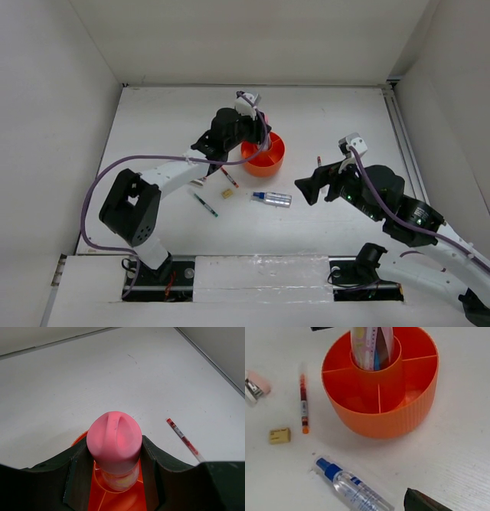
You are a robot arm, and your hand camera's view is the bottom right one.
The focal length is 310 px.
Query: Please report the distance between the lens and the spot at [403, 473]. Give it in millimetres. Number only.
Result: 423
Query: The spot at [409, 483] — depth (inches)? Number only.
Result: 16.3
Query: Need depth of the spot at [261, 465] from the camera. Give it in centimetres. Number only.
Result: 46.0
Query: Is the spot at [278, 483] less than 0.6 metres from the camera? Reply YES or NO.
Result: YES
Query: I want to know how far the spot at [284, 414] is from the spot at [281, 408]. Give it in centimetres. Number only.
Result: 1.2
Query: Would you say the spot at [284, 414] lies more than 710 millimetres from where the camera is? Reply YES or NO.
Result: NO
